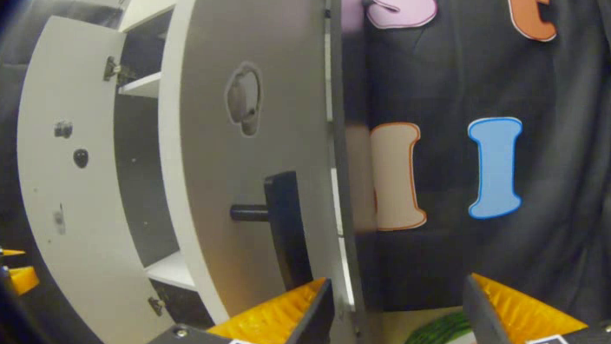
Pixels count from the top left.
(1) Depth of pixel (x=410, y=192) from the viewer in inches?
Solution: approx. 26.7 in
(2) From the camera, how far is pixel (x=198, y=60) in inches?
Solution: approx. 4.8 in
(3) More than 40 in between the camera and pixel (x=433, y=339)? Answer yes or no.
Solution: no
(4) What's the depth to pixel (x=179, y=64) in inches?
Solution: approx. 4.4 in
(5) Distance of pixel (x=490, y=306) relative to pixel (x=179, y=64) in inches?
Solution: approx. 7.1 in
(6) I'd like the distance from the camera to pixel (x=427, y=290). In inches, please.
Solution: approx. 28.1 in
